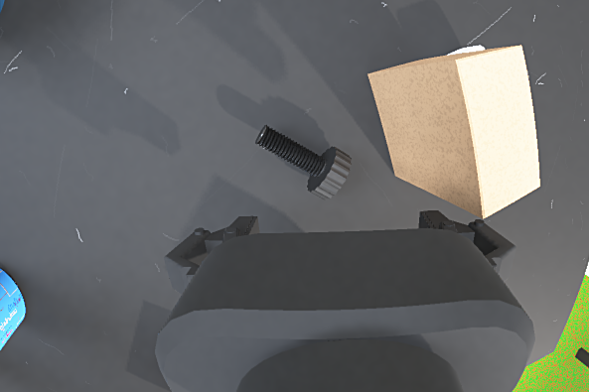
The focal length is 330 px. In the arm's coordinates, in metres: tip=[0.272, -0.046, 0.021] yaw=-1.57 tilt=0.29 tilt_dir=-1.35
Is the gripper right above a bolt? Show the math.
Bolt: pixel (319, 167)
Spot straight below the gripper: (316, 199)
Gap right in the picture ≈ -0.002 m
Gap up in the picture ≈ 0.023 m
Picture right, in the arm's axes = (cos(yaw), sin(yaw)) = (cos(-1.57), sin(-1.57)) = (0.001, -1.000)
Picture up, in the arm's axes = (-sin(yaw), cos(yaw)) = (1.000, 0.001)
Move = gap right * picture right + gap up * picture up = -0.002 * (0.001, -1.000) + 0.023 * (1.000, 0.001) = (0.023, 0.002) m
New position = tip + move = (0.272, -0.046) + (0.023, 0.002) = (0.295, -0.044) m
Length of the move = sqrt(0.023^2 + 0.002^2) = 0.023 m
Lined up (within 0.02 m)? 0.023 >= 0.02, so no
